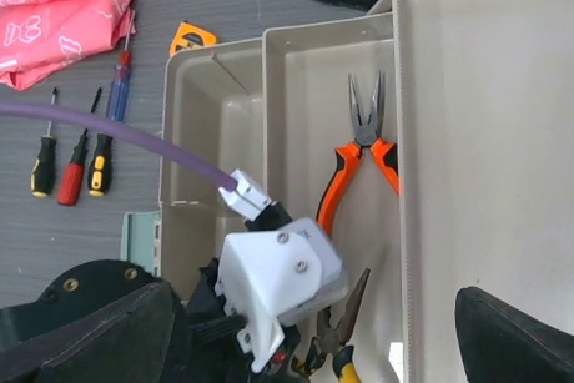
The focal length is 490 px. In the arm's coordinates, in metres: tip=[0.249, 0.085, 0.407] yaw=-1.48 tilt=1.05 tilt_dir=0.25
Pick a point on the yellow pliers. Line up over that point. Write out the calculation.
Yellow pliers: pixel (332, 339)
Going straight down, the gripper lands at: (404, 305)
Offset right in the picture ≈ -0.046 m
Offset up in the picture ≈ -0.025 m
Picture right, in the arm's axes = (cos(yaw), sin(yaw)) = (cos(-1.48), sin(-1.48)) = (0.091, -0.996)
Picture up, in the arm's axes = (-sin(yaw), cos(yaw)) = (0.996, 0.091)
Move = offset right * picture right + offset up * picture up = -0.046 * (0.091, -0.996) + (-0.025) * (0.996, 0.091) = (-0.029, 0.044) m
Goal = tip + move = (0.249, 0.085) + (-0.029, 0.044) = (0.220, 0.129) m
Length of the move = sqrt((-0.029)^2 + 0.044^2) = 0.053 m
Lined up to begin with (within 0.02 m)? 0.053 >= 0.02, so no
